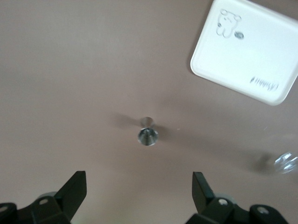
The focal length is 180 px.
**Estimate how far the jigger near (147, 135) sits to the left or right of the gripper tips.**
0.3 cm to the right

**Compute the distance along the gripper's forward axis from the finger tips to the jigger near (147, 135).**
Approx. 27.7 cm

